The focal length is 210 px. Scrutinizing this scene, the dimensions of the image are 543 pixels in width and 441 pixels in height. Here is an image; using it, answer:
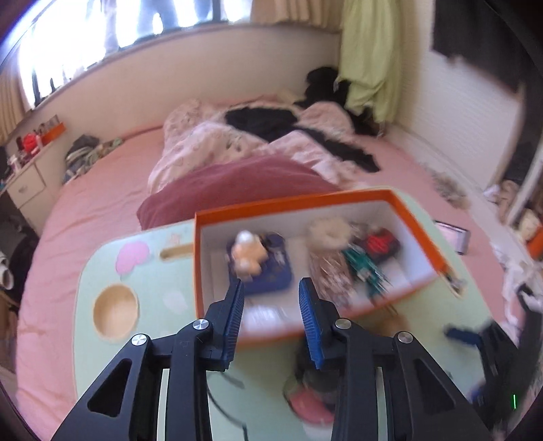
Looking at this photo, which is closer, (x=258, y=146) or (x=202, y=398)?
(x=202, y=398)

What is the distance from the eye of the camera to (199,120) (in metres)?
0.829

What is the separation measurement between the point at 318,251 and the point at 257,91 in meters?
1.183

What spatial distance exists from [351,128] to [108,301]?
3.231 feet

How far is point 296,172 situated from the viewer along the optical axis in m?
0.376

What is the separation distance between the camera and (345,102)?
847mm

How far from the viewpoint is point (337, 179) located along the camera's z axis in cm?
51.2

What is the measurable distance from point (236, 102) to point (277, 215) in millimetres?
1106

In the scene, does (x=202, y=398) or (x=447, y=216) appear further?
(x=447, y=216)

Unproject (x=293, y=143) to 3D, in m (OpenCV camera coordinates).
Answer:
(0.067, -0.264, 0.595)

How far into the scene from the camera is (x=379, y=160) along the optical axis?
741 millimetres

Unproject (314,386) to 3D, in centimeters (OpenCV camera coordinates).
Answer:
(3.5, 12.4, 13.2)

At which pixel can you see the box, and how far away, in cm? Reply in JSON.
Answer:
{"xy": [415, 234], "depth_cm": 20.4}

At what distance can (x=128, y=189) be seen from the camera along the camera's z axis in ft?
2.093

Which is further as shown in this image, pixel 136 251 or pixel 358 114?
pixel 358 114

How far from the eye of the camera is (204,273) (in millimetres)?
186

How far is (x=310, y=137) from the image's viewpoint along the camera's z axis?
59.1 centimetres

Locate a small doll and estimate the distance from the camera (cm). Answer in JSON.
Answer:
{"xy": [246, 254], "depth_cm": 18.9}

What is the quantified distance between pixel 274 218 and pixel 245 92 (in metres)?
1.143
